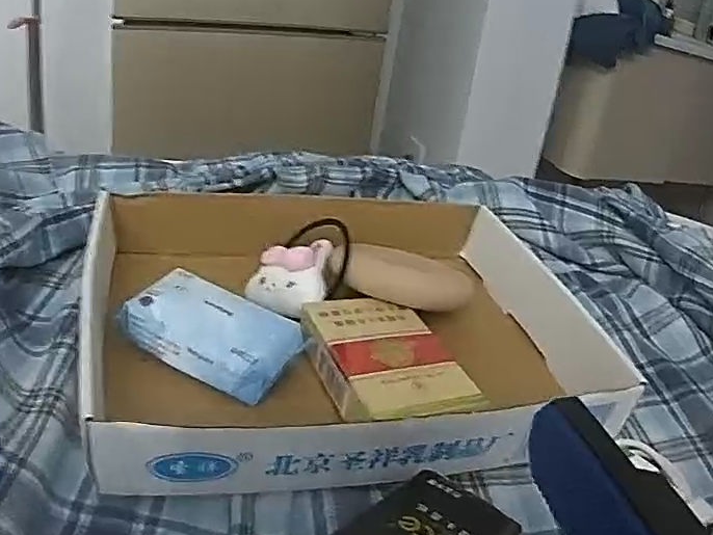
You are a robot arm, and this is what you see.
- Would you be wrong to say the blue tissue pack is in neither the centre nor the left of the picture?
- Yes.
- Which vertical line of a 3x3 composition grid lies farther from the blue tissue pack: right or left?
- Right.
